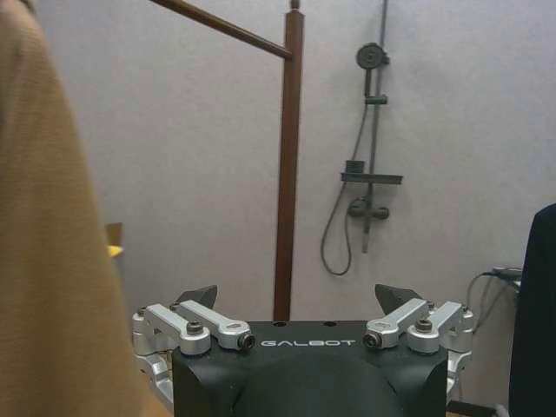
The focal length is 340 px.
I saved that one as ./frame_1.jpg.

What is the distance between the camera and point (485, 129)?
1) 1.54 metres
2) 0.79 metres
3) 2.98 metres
1)
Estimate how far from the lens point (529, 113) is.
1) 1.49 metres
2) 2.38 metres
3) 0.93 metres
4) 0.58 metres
1)
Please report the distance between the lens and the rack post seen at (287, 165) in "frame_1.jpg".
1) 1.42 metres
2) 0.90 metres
2)
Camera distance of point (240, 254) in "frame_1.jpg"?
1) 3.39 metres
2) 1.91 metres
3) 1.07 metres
2)
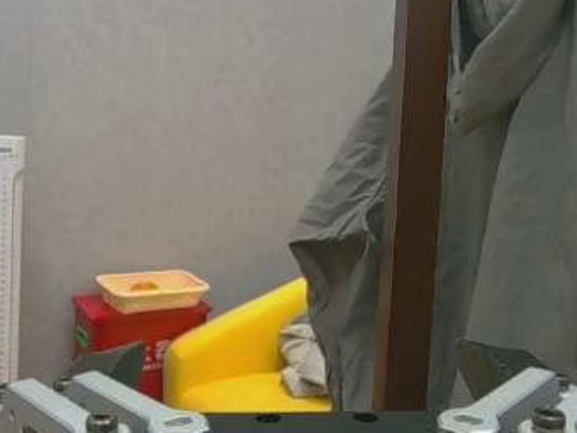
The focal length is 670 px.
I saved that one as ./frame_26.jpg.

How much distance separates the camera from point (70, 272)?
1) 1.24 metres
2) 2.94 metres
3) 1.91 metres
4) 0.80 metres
3)
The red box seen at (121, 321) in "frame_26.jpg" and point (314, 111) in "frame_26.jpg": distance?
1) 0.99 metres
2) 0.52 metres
1)
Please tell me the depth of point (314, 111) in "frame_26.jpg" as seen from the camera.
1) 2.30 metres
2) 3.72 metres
1)
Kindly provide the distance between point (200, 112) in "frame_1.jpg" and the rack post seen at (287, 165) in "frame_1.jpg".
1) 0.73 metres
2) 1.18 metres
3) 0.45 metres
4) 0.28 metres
2)
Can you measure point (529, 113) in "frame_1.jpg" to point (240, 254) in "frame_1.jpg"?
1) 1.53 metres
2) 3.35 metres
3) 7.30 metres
1)
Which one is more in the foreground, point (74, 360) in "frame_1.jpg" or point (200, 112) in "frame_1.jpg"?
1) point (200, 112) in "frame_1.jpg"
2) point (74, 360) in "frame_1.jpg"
2)
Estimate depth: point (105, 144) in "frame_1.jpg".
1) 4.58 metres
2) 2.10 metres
2)
